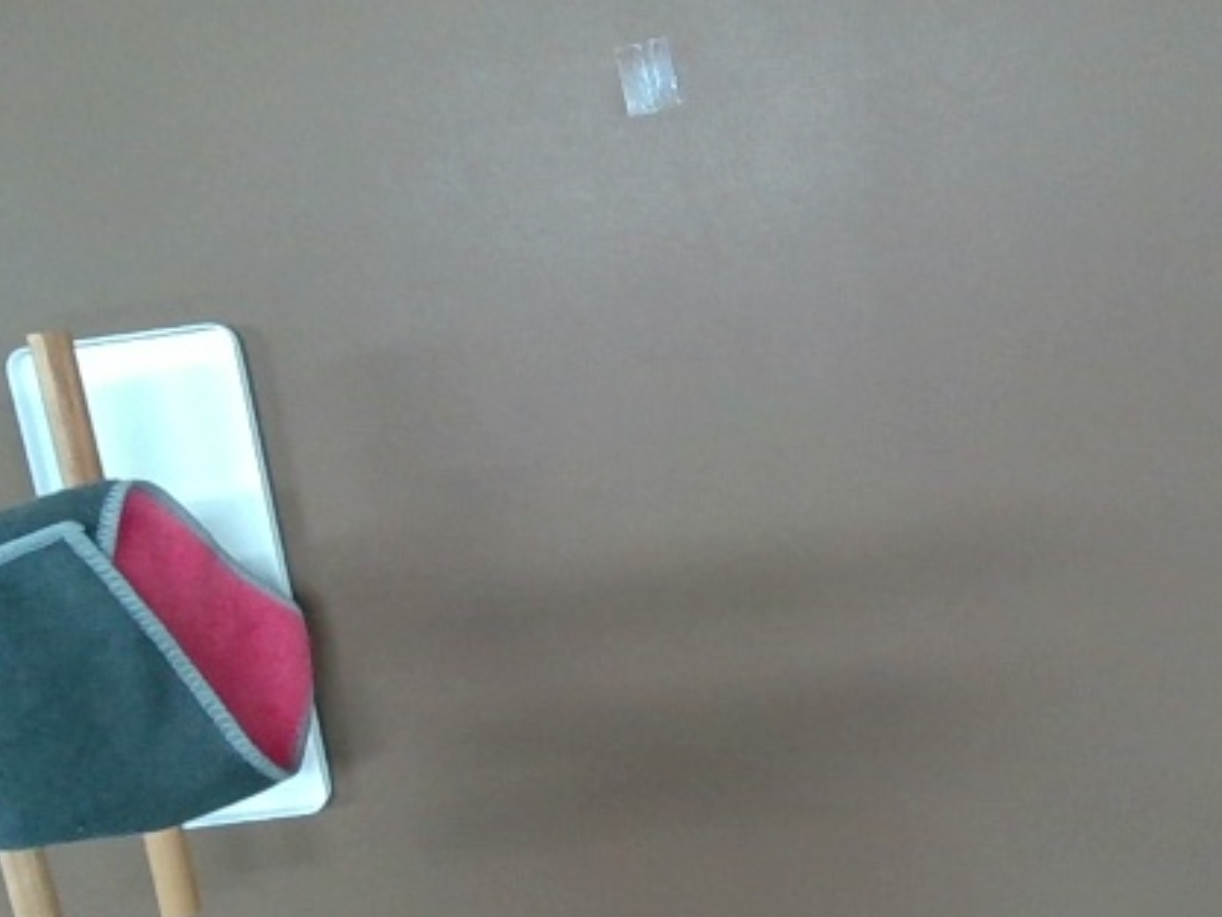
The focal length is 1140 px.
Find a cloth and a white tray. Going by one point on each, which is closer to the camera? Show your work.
Cloth: pixel (109, 675), depth ≈ 43.2 cm
White tray: pixel (168, 391), depth ≈ 52.8 cm
Depths: 43.2 < 52.8
Closer to the camera: cloth
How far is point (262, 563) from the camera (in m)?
0.542
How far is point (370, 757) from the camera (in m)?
0.564
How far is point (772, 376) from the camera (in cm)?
53.2
